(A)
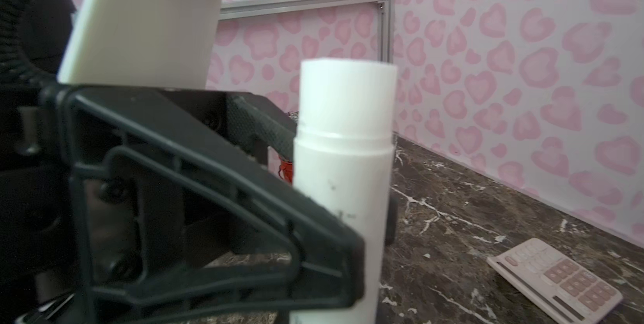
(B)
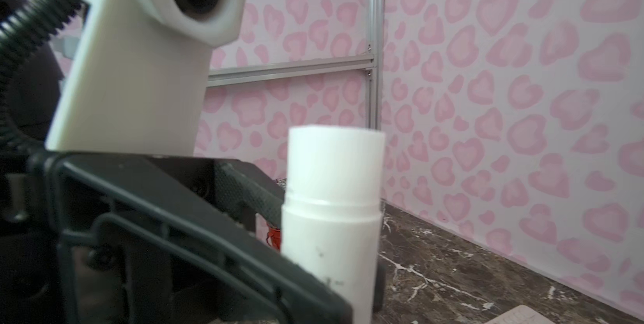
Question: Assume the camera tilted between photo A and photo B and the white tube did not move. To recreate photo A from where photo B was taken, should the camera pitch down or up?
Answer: down

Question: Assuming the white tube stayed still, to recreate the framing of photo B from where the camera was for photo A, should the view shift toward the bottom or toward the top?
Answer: toward the top

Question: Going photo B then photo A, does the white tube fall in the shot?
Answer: no

